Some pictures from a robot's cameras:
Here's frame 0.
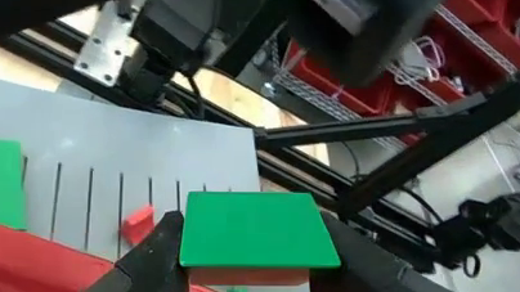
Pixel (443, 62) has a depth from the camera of 221.4 centimeters.
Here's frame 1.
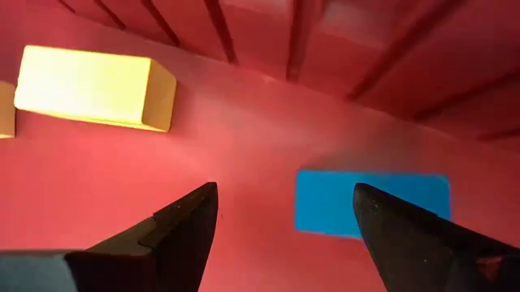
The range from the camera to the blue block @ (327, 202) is 12.2 centimeters.
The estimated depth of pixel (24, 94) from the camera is 11.5 centimeters.
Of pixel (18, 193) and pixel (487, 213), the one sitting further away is pixel (18, 193).
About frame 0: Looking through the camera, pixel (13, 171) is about 34.9 centimeters away.
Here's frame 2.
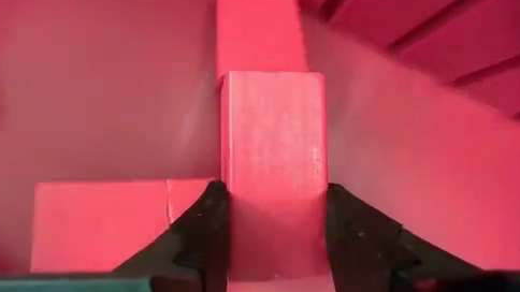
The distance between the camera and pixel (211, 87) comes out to 14.7 centimeters.
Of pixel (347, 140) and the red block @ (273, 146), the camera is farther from pixel (347, 140).
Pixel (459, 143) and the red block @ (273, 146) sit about 10.8 centimeters from each other.
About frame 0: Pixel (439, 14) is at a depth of 200.6 centimeters.
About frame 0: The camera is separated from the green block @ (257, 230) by 9.2 centimeters.
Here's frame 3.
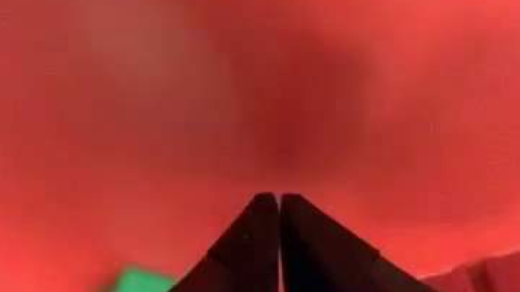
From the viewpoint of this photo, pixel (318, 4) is 8.8 centimeters away.
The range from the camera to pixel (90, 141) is 10.7 centimeters.
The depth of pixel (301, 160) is 11.5 centimeters.
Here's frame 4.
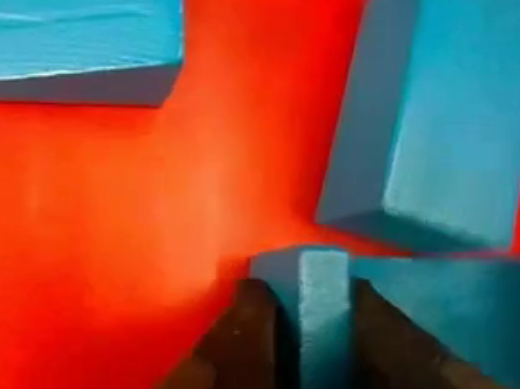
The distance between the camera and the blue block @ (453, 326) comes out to 10.6 centimeters.
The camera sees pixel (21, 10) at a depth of 10.0 centimeters.
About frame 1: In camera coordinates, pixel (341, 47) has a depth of 9.2 centimeters.
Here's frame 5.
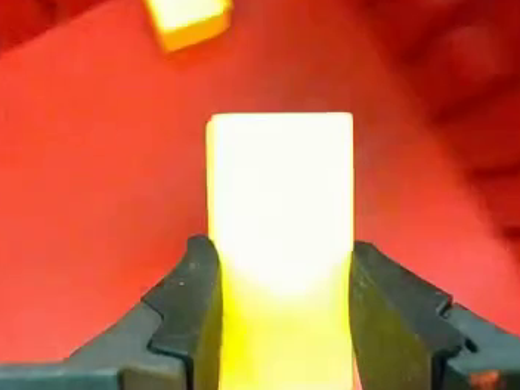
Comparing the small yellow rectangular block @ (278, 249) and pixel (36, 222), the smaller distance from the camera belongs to the small yellow rectangular block @ (278, 249).
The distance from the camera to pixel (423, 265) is 22.5 centimeters.
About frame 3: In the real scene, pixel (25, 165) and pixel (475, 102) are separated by 10.5 centimeters, point to point.
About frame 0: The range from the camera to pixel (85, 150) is 42.4 centimeters.
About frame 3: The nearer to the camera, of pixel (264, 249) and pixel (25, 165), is pixel (264, 249).
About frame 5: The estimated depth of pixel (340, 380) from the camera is 10.2 centimeters.
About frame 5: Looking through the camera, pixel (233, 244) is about 9.7 centimeters away.
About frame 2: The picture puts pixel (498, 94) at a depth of 15.6 centimeters.
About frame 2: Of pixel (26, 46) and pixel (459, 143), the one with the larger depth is pixel (459, 143).
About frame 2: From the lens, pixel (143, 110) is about 14.0 centimeters away.
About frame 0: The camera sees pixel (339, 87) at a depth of 226.3 centimeters.
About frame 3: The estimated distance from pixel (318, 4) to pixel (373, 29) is 1.3 centimeters.
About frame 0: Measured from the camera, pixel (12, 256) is 14.0 centimeters away.
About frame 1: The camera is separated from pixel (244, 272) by 13.4 centimeters.
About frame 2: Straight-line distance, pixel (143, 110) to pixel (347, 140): 8.9 centimeters.
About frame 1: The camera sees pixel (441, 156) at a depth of 13.0 centimeters.
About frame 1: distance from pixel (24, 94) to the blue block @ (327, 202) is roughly 14.4 centimeters
